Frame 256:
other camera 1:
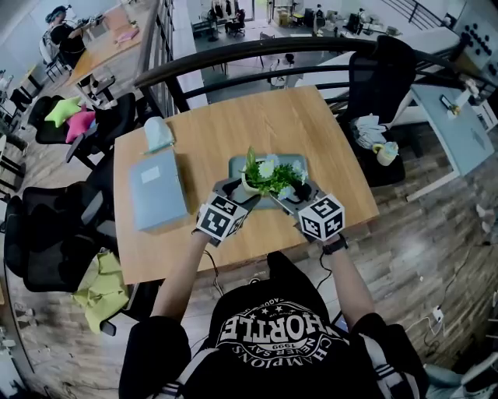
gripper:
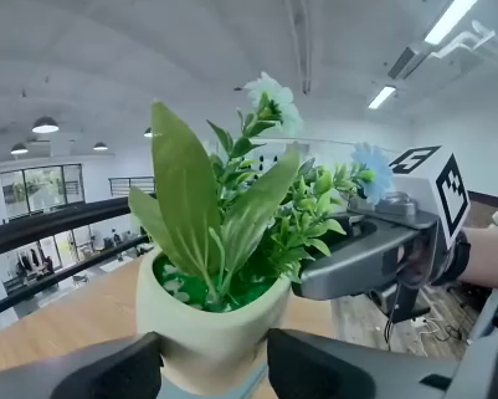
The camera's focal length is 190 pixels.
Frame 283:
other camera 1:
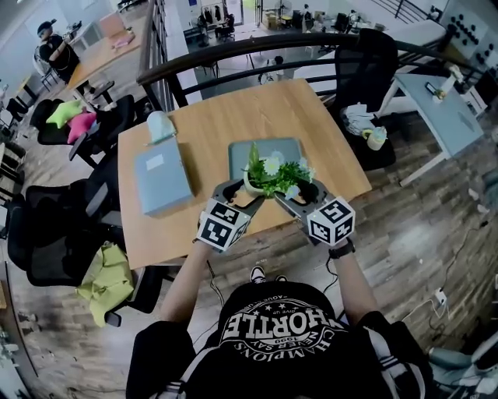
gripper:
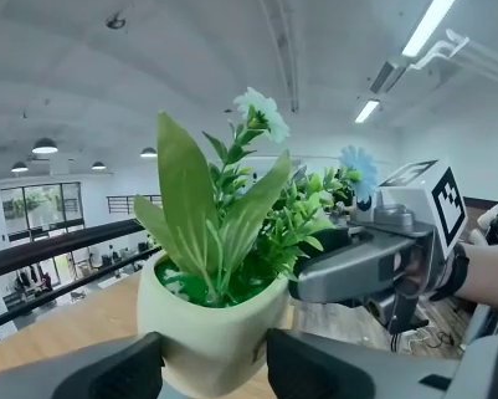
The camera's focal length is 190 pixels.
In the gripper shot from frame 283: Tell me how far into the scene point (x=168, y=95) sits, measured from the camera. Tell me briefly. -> Around 14.0ft.
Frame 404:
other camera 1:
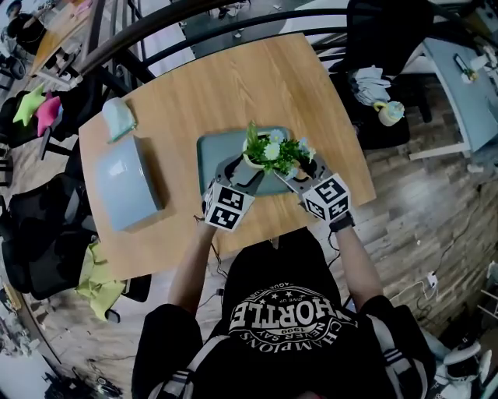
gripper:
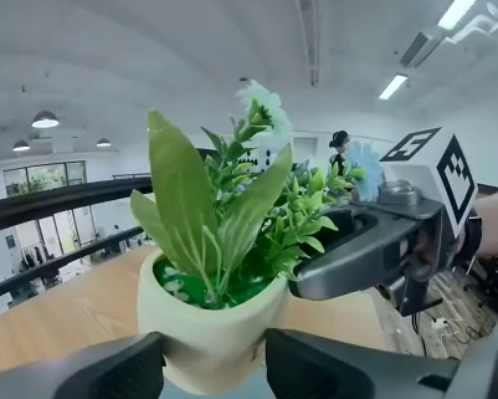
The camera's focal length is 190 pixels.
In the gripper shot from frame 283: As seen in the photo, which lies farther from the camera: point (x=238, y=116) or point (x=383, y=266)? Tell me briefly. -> Point (x=238, y=116) is deeper.
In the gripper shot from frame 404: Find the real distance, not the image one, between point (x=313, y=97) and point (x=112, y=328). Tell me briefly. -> It's about 19.5ft.
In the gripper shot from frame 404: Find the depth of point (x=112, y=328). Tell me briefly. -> 0.8ft, roughly.
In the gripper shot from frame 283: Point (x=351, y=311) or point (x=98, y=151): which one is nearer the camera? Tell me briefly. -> Pretty sure it's point (x=351, y=311).
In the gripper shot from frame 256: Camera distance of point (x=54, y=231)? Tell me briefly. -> 1.4ft, roughly.
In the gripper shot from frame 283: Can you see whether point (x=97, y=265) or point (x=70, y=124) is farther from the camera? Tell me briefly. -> Point (x=97, y=265) is further.
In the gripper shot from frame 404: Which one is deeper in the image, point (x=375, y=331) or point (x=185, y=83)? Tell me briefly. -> Point (x=185, y=83), I'd say.
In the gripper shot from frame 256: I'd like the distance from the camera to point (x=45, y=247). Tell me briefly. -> Around 13.9ft.
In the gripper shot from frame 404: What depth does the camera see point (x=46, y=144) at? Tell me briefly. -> About 12.4ft from the camera.
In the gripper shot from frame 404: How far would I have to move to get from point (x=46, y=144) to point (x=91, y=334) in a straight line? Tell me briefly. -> My estimate is 23.2ft.
